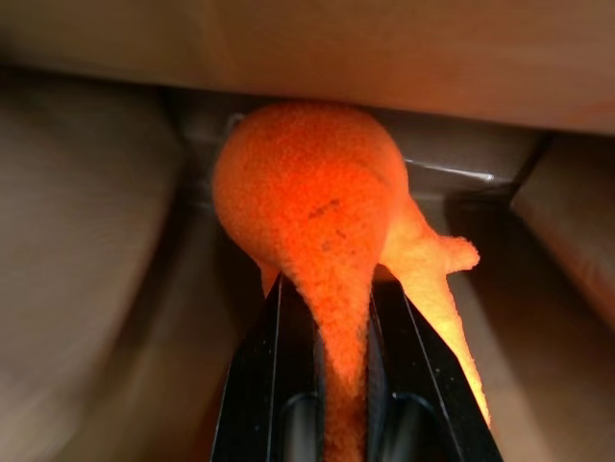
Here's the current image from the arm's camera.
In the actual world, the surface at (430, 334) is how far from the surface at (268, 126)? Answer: 5.7cm.
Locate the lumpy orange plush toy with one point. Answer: (308, 201)
